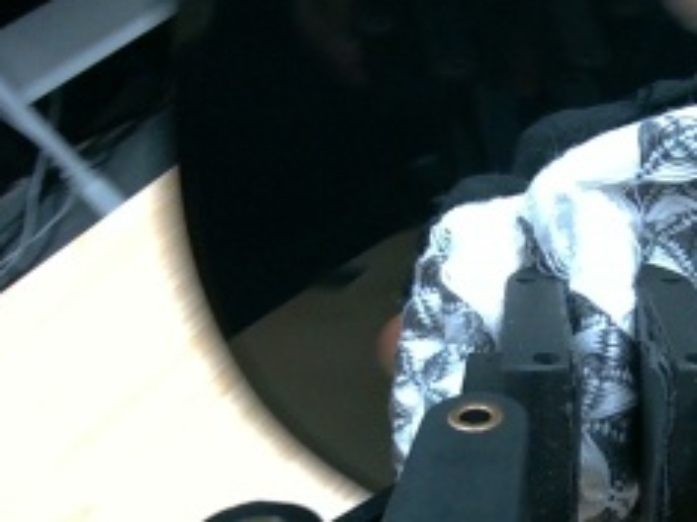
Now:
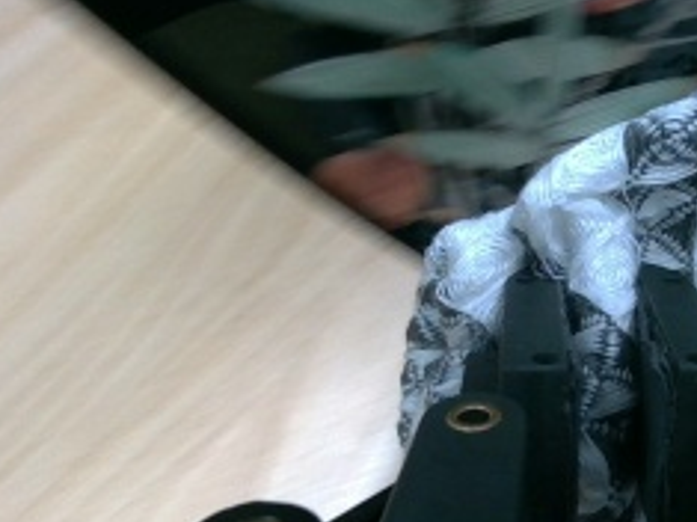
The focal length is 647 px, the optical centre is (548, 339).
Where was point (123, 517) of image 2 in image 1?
out of view
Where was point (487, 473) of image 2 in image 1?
on the gripper
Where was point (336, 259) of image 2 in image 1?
hidden
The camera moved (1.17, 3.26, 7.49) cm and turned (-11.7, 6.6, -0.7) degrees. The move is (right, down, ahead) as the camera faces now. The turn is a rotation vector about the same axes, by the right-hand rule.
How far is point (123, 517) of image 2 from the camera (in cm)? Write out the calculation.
Same point in image 1: out of view, so can't triangulate
Depth ~ 12.3 cm
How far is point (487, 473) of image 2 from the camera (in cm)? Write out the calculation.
Same point in image 1: it moves with the camera, so can't triangulate
Depth ~ 6.5 cm
